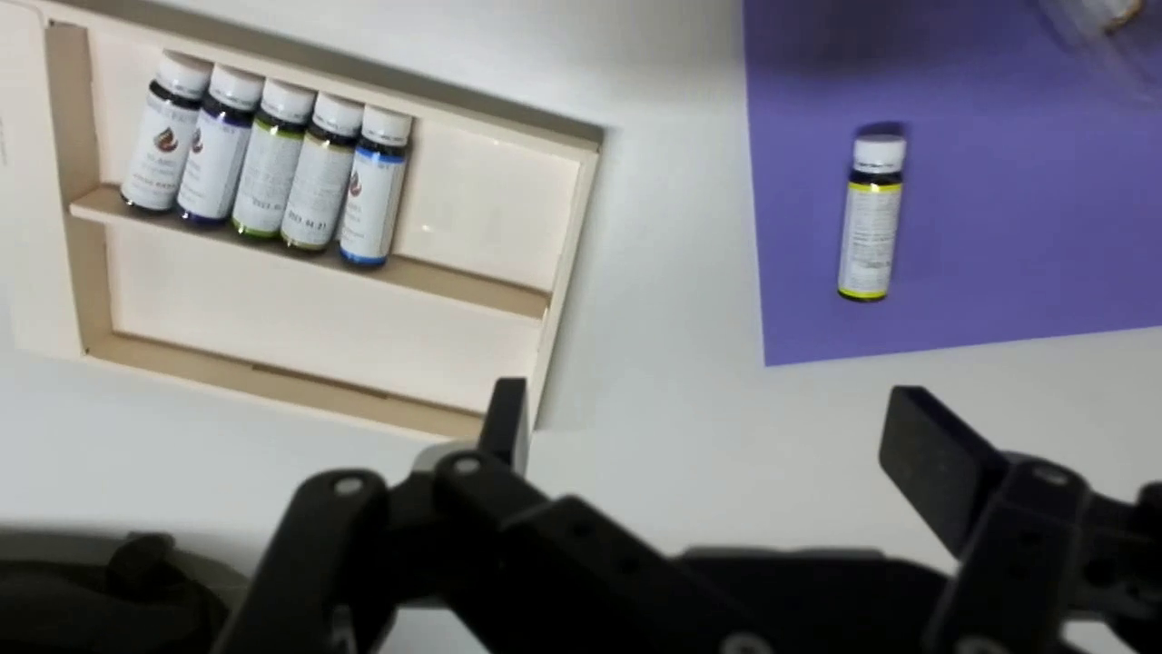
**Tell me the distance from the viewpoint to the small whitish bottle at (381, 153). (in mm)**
approx. 314 millimeters

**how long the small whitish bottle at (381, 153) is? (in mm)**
approx. 77 millimeters

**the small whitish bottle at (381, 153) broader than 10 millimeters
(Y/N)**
Y

